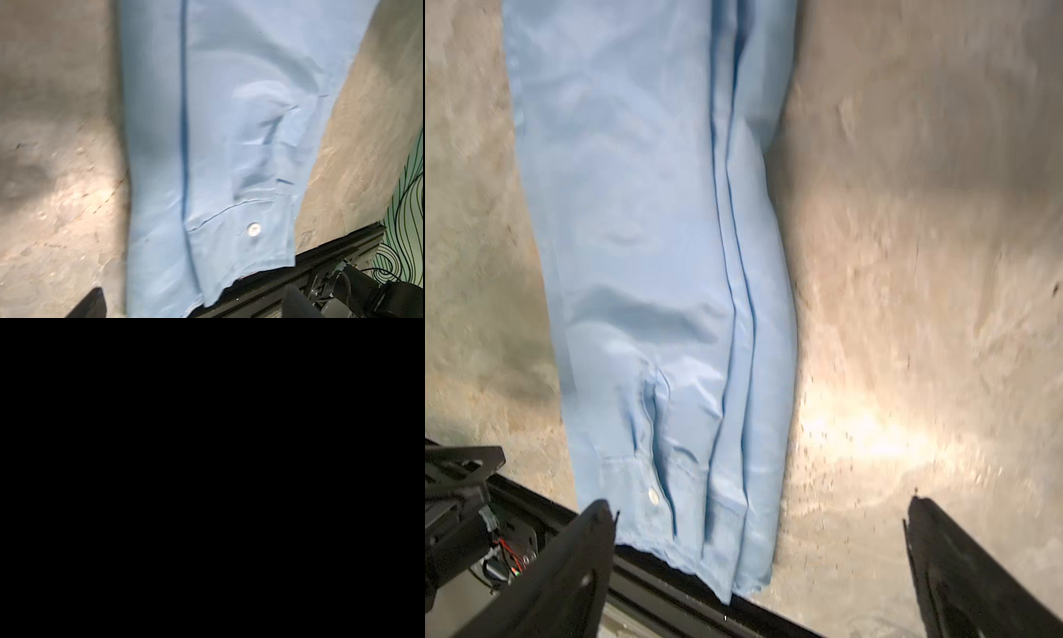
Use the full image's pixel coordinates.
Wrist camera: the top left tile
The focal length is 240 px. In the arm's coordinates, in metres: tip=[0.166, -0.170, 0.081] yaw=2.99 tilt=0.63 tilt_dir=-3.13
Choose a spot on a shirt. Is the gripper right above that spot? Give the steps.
Shirt: pixel (227, 86)
Spot straight below the gripper: (129, 217)
Offset right in the picture ≈ 0.061 m
Offset up in the picture ≈ 0.067 m
Picture right, in the arm's axes = (cos(yaw), sin(yaw)) = (cos(2.99), sin(2.99)) = (-0.989, 0.151)
Picture up, in the arm's axes = (-sin(yaw), cos(yaw)) = (-0.151, -0.989)
Move = offset right × picture right + offset up × picture up = 0.061 × (-0.989, 0.151) + 0.067 × (-0.151, -0.989) = (-0.070, -0.057) m
New position = tip + move = (0.166, -0.170) + (-0.070, -0.057) = (0.096, -0.227) m
Distance to move = √((-0.070)² + (-0.057)²) = 0.090 m
Lined up (within 0.02 m)? 0.090 ≥ 0.02, so no
